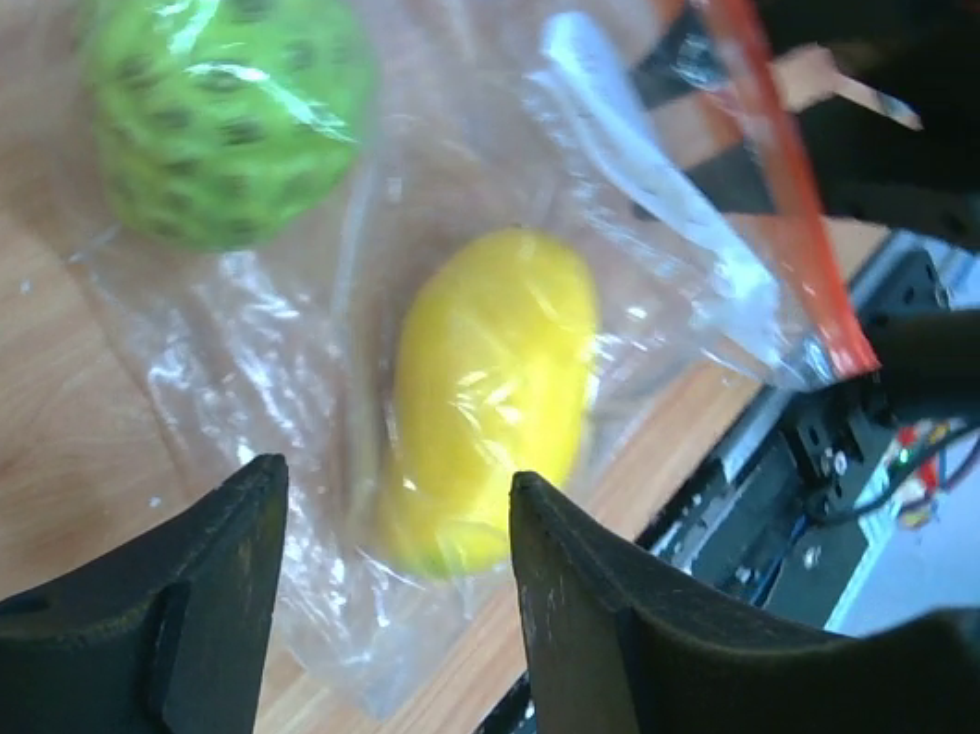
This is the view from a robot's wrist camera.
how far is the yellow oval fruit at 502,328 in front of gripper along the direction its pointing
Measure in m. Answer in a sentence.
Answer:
For the fingertips to be even with the yellow oval fruit at 502,328, the arm must advance 0.073 m.
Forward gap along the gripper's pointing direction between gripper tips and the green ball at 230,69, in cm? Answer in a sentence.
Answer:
The forward distance from the fingertips along the gripper's axis to the green ball at 230,69 is 7.3 cm.
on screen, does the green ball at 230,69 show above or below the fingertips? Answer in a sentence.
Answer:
In the image, the green ball at 230,69 is above the fingertips.
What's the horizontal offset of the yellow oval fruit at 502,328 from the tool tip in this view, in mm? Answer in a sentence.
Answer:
To line the gripper up with the yellow oval fruit at 502,328, it needs to move 30 mm to the right.
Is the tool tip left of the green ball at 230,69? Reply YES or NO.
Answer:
NO
